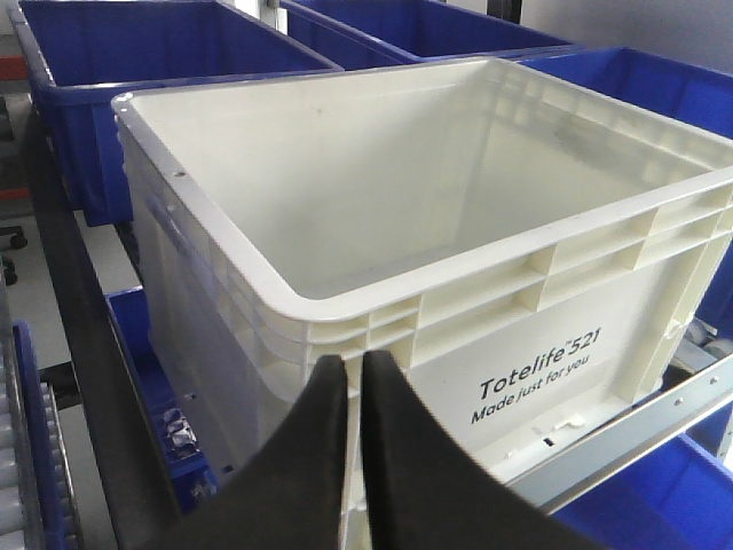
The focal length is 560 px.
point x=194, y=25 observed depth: 957 mm
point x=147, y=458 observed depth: 388 mm
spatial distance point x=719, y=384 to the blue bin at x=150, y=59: 911 mm
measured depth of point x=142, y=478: 376 mm
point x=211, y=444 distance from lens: 375 mm
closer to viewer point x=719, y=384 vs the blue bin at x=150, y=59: point x=719, y=384
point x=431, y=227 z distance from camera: 633 mm
